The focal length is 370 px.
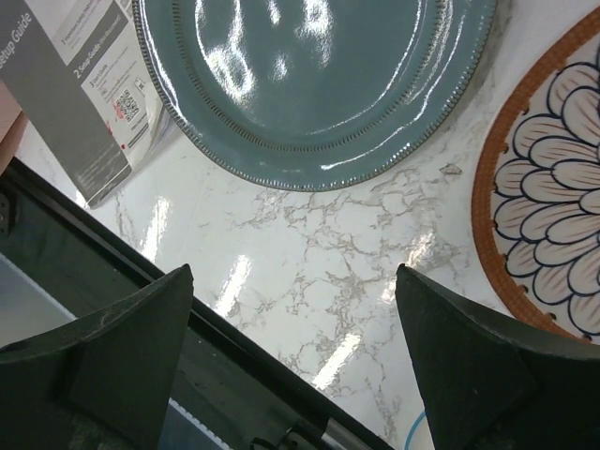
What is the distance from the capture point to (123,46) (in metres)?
0.286

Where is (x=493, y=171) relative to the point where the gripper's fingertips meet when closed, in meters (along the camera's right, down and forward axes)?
(0.106, -0.050, 0.045)

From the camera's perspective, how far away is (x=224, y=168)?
0.273 m

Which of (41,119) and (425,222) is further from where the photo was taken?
(41,119)

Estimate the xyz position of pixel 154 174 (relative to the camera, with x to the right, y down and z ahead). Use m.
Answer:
(-0.131, -0.047, 0.333)

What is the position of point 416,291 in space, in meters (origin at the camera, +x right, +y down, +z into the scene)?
(0.040, 0.022, 0.125)

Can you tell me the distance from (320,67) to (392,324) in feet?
0.638

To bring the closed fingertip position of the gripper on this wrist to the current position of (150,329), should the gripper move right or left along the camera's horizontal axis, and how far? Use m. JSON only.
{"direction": "left", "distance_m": 0.041}

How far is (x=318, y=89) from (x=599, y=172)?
0.553 ft

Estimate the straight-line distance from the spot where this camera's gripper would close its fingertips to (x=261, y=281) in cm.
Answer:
17.9

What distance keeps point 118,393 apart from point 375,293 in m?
0.218

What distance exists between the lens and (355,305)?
0.290 metres

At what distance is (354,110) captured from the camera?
0.792 ft

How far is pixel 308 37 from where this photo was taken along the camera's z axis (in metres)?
0.239

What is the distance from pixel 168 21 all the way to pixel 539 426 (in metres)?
0.306

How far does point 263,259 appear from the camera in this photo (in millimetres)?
313

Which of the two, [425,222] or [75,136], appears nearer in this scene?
[425,222]

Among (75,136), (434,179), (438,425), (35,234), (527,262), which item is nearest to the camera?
(438,425)

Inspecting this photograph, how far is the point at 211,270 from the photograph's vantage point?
1.124 ft

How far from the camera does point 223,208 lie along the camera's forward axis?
0.314 m

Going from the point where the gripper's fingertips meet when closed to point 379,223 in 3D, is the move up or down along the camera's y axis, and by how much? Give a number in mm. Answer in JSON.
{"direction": "up", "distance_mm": 22}

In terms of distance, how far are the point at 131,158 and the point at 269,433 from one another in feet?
0.998

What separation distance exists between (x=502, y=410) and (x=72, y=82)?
15.12 inches

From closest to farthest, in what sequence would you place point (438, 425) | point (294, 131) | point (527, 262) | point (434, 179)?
point (438, 425), point (527, 262), point (434, 179), point (294, 131)

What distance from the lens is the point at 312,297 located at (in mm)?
305

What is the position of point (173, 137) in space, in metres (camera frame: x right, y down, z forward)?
(-0.105, -0.075, 0.309)

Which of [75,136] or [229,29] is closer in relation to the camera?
[229,29]
